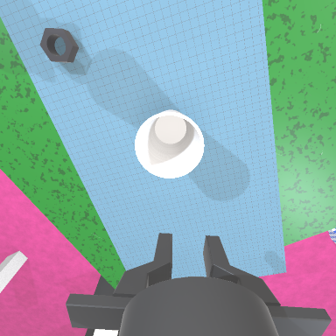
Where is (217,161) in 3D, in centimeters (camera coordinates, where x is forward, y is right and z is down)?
(29.9, 6.9, -0.9)

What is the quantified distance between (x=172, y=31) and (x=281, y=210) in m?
0.29

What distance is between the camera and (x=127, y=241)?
0.36 metres

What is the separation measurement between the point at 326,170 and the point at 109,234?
0.34m

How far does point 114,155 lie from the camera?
29.9cm

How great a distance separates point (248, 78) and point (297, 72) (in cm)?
5.6

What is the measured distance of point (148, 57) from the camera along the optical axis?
0.25 m

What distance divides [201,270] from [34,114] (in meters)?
0.37

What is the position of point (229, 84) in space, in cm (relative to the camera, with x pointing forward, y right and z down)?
(25.8, 7.5, -10.1)

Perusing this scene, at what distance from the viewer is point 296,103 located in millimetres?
265

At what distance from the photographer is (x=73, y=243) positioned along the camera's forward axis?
369 millimetres

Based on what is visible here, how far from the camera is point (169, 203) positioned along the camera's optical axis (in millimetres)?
329

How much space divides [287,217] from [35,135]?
39.3 centimetres

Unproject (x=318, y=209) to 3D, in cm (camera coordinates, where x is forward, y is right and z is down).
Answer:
(32.6, 22.8, 6.3)

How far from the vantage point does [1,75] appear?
26.0 cm

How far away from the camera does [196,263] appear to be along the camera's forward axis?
1.241 ft

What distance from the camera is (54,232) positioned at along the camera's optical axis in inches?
59.26

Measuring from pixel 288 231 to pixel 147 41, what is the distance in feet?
1.13
